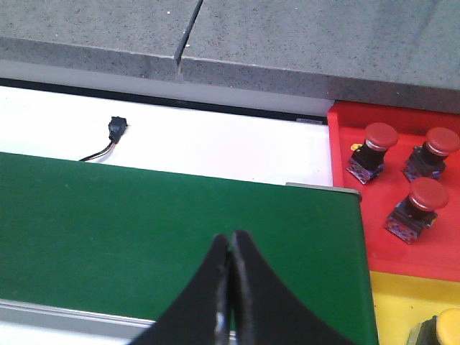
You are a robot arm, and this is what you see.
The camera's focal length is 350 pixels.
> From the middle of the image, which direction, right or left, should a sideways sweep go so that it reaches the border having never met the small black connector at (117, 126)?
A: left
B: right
B: right
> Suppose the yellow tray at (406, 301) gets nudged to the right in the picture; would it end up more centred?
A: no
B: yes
A: no
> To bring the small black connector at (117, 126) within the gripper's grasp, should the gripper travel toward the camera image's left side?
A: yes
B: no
A: yes
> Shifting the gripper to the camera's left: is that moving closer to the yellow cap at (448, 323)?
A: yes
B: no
B: no
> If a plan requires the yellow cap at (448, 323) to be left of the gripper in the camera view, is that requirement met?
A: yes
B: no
B: no
